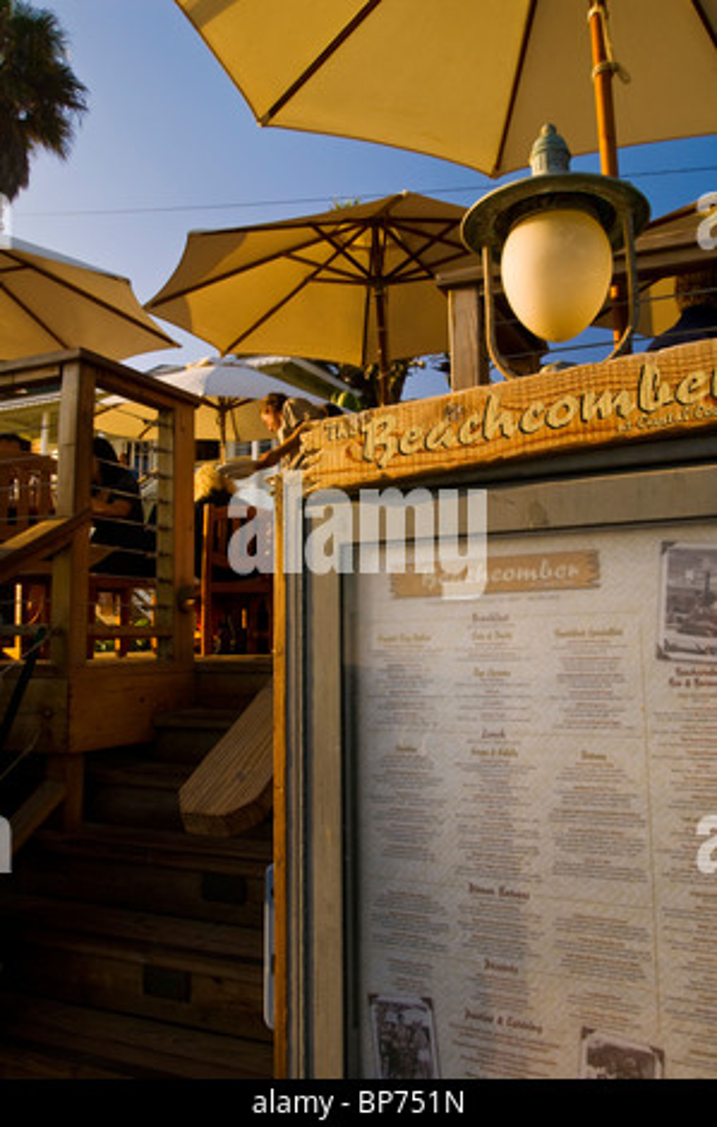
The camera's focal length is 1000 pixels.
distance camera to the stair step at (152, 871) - 3.5 m
